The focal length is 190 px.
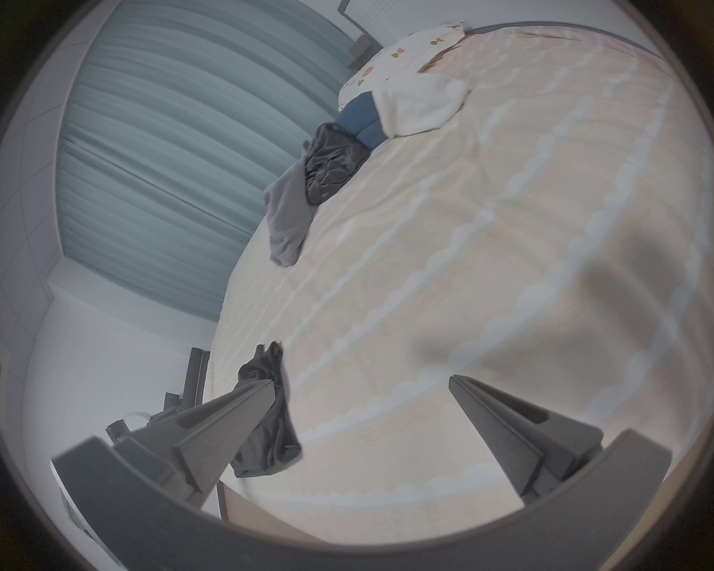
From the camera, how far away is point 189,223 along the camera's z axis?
134.1cm

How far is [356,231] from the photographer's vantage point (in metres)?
0.270

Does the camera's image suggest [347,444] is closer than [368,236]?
Yes

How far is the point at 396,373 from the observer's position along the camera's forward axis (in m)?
0.151

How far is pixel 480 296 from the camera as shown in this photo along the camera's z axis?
124mm

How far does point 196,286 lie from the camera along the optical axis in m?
1.832

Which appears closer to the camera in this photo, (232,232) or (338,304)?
(338,304)

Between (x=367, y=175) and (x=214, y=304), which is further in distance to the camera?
(x=214, y=304)

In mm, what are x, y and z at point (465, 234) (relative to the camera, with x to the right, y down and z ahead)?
(92, -44, 147)

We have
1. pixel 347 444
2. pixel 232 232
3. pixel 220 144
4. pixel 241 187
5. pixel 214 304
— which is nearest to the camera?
pixel 347 444

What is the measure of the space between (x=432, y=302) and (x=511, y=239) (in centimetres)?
7.9

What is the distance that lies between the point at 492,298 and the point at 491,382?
0.182 feet

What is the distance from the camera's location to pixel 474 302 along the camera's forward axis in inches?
4.94

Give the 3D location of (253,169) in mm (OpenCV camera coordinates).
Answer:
(-783, -883, 1215)

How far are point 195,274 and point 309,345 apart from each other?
2252mm

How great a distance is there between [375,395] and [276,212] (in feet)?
1.276

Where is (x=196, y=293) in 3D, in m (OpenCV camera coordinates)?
(-1.926, 0.087, 1.899)

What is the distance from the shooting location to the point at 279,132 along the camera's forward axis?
1077 mm

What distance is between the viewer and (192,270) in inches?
66.02

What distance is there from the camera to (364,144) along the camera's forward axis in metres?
0.337

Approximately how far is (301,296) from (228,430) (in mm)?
280

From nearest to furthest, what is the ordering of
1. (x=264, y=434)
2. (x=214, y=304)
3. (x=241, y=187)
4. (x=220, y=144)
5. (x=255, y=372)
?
(x=264, y=434) → (x=255, y=372) → (x=220, y=144) → (x=241, y=187) → (x=214, y=304)

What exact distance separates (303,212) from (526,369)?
0.452 meters
